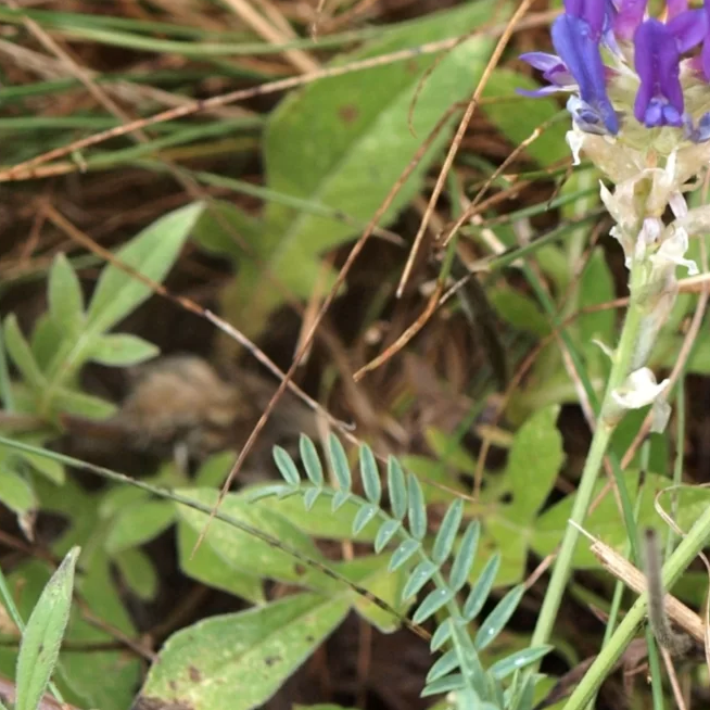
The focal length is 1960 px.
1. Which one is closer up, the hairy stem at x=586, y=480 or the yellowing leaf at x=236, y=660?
Pretty sure it's the hairy stem.
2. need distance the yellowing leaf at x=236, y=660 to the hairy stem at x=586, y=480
6.7 centimetres
